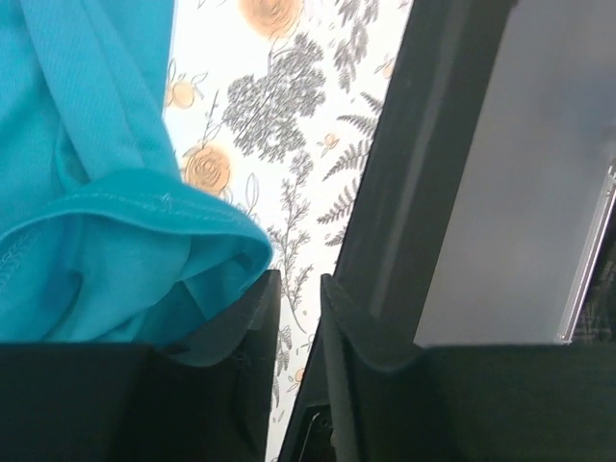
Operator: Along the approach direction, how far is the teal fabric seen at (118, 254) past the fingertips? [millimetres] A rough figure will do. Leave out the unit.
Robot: 14
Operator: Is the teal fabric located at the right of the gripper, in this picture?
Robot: no
